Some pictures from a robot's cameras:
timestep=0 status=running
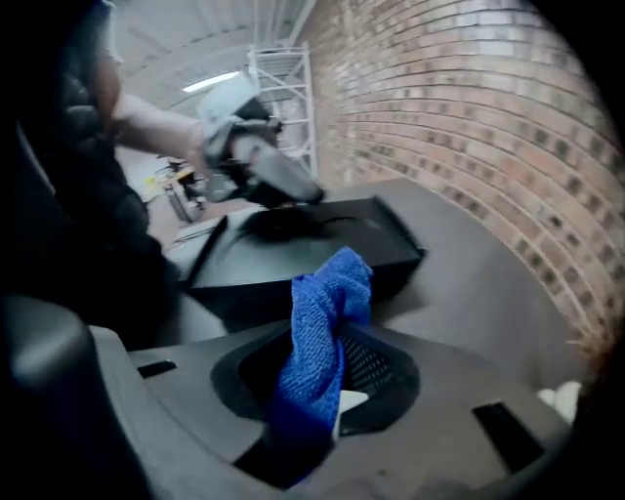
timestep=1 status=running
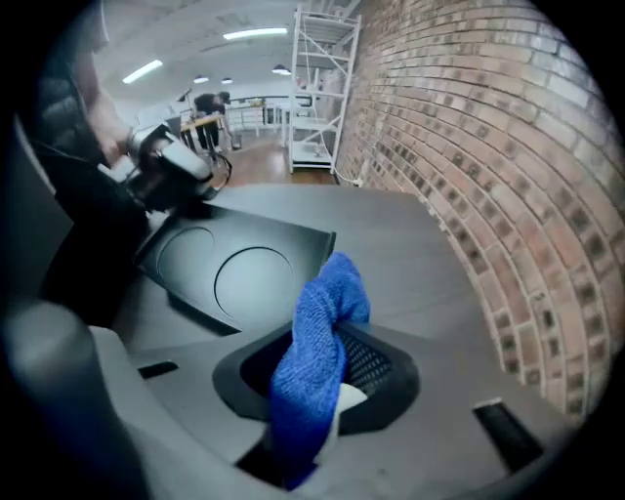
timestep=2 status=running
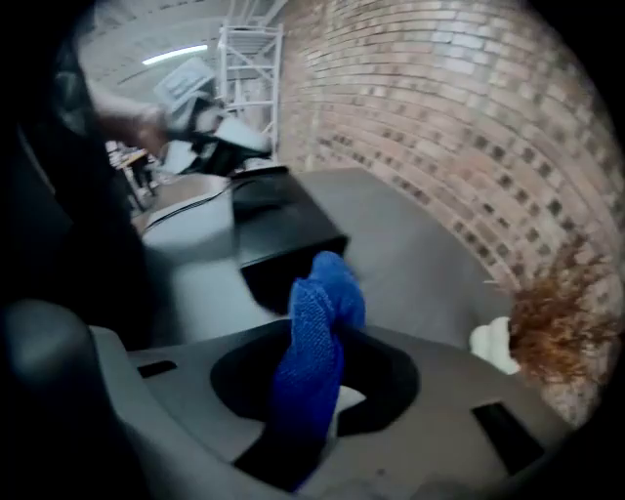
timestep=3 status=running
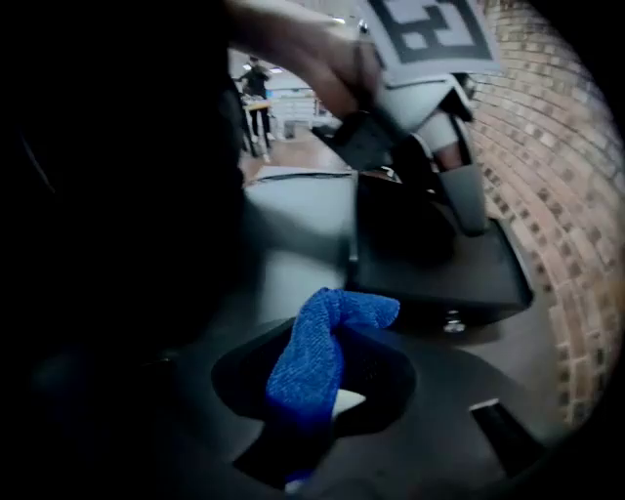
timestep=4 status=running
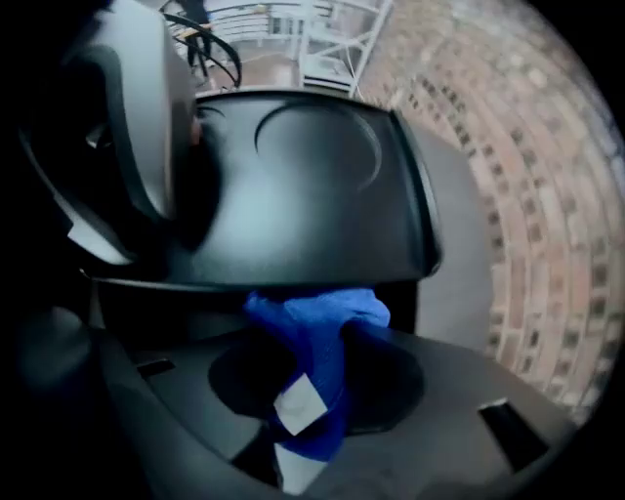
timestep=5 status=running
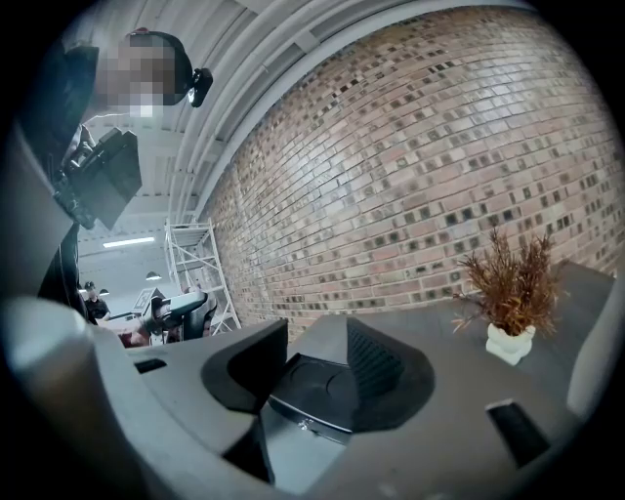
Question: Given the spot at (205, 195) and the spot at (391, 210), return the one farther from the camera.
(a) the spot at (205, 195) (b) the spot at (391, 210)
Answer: a

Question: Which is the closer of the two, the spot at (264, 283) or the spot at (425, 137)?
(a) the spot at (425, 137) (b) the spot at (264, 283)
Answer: a

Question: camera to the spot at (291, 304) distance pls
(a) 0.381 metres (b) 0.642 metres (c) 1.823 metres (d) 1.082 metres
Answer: d

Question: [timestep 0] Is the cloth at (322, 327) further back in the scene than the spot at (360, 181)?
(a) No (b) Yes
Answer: a

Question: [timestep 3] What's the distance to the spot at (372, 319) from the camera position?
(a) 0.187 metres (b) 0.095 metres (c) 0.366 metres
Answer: b

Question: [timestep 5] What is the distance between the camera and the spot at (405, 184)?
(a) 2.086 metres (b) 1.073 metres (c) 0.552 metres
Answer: c

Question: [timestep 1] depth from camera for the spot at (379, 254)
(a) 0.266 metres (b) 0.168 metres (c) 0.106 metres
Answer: a

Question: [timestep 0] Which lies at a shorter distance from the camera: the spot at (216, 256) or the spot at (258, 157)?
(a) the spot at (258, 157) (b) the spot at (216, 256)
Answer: a

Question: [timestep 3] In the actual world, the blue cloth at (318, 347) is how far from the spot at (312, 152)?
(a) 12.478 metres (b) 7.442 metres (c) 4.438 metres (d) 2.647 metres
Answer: d

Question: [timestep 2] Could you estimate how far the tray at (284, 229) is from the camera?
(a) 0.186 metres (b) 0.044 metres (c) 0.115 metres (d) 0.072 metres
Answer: a

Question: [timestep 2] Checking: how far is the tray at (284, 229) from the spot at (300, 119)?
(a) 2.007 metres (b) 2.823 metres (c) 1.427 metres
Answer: c

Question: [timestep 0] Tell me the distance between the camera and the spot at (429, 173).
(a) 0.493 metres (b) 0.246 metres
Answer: a

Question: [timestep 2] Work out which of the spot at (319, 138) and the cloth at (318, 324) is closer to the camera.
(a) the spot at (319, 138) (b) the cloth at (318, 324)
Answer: b

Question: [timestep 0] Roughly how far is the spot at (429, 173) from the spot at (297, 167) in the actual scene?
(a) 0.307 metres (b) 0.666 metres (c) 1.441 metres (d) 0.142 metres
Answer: b

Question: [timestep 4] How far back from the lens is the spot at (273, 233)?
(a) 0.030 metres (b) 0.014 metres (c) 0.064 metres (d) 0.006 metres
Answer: c

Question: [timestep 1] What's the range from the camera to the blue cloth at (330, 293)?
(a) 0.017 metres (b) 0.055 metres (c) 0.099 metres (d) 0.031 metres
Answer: c

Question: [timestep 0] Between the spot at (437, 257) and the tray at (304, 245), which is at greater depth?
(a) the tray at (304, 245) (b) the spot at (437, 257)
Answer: b

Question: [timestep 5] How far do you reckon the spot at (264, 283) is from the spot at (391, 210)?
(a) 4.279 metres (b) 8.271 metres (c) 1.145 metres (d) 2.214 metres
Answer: c

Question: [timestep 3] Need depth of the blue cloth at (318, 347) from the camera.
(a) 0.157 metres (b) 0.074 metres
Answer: b

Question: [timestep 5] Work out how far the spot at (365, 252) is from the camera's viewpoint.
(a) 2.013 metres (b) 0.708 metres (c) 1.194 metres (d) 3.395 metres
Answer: b

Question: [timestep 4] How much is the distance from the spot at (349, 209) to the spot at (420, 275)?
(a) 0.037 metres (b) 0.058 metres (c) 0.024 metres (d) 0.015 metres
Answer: b

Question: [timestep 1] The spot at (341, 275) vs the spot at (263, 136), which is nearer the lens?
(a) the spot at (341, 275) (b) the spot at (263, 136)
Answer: a

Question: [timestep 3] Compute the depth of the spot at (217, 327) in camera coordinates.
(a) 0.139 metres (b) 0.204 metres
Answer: a

